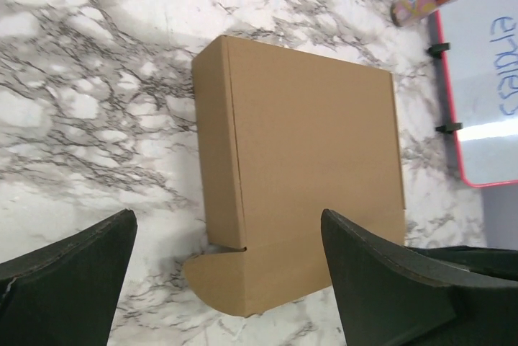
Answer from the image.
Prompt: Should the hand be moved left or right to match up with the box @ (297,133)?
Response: right

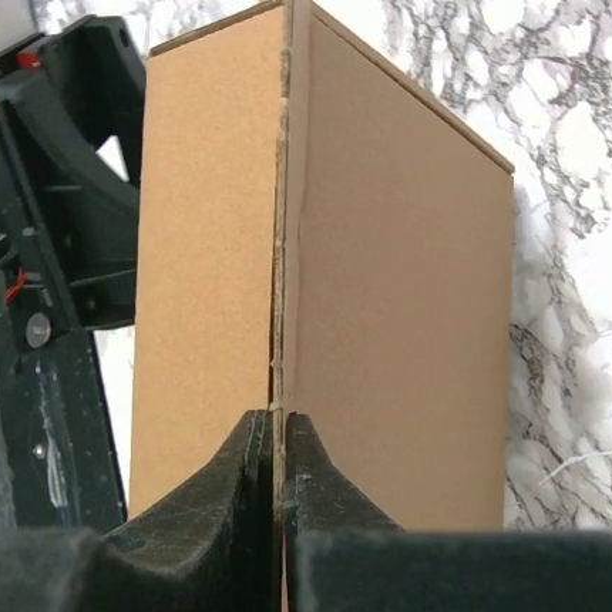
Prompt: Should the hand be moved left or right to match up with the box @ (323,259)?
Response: right

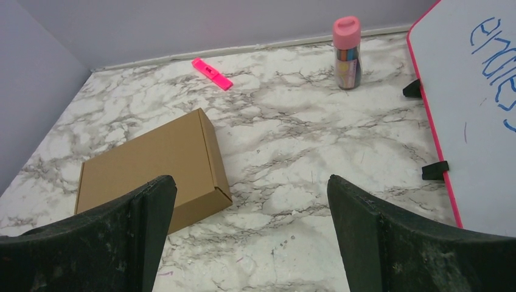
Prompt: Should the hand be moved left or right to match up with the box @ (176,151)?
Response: left

